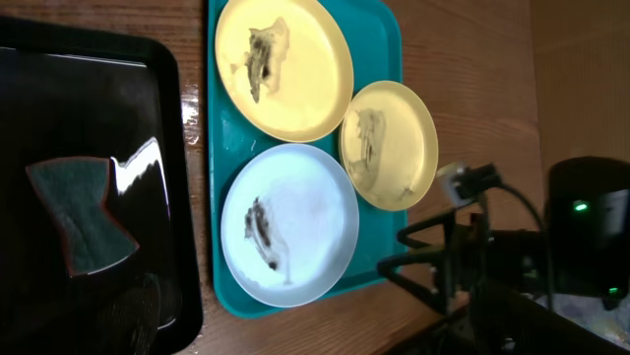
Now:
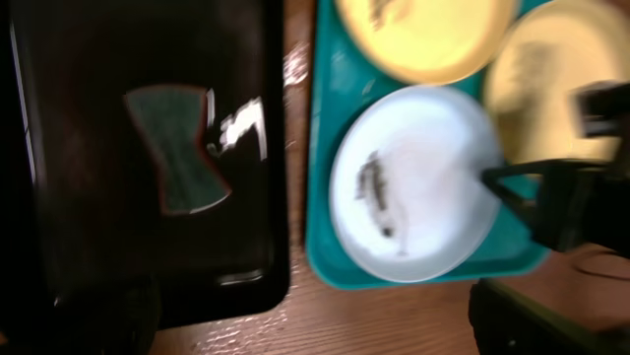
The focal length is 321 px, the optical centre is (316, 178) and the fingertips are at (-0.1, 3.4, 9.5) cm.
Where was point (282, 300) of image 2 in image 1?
[194, 340]
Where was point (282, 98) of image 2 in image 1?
[184, 158]
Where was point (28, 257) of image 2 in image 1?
out of view
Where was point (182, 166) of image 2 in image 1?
[91, 228]
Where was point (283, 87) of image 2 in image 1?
[184, 149]
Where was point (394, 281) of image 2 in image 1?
[287, 307]
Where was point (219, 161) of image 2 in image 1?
[124, 218]
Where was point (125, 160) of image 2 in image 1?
[27, 228]
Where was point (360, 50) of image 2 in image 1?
[245, 118]
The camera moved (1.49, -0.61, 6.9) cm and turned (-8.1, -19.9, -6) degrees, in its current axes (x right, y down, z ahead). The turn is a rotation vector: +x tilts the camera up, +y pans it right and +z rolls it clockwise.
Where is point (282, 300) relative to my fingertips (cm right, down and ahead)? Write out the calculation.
In image 1: (194, 340)
Lens distortion: small
Without the rotation = (194, 340) rotated by (8.1, 19.9, 6) degrees = (302, 271)
Parallax in y = 271 - 300 = -29 px
Pixels from centre = 271 - 178 = 93 px
Depth = (focal length * move down - pixels from centre * move ahead) / parallax = (321 * (-0.61) - 93 * 6.9) / (-29) = (-195.81 - 641.7) / (-29) = -837.51 / (-29) = 28.9 cm
Right of the camera = (x - centre x) * depth / focal length = (282 - 316) * 28.9 / 321 = -3.1 cm
Down from the camera = (y - centre y) * depth / focal length = (300 - 178) * 28.9 / 321 = 11.0 cm
From the fingertips = (right, down, depth) - fingertips = (-3.1, 11.0, 28.9) - (-0.1, 3.4, 9.5) = (-3.0, 7.6, 19.4) cm
Between the fingers? no
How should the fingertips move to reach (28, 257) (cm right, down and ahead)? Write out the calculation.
In image 1: out of view, so can't triangulate
Depth ~ 22.6 cm
Right of the camera ~ -20.6 cm
Down from the camera ~ 5.7 cm
From the fingertips = (right, down, depth) - fingertips = (-20.6, 5.7, 22.6) - (-0.1, 3.4, 9.5) = (-20.5, 2.3, 13.1) cm
Between the fingers? no
